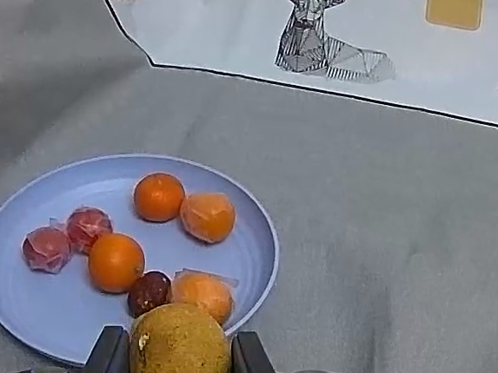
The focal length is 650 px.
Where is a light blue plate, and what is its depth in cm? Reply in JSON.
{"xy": [59, 316], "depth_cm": 40.5}
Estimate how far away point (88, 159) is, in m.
0.539
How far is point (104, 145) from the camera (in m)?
0.555
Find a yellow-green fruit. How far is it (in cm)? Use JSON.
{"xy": [180, 355], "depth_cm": 12.4}
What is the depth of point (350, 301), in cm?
41.5
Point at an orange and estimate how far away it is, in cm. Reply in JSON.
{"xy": [117, 261], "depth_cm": 40.7}
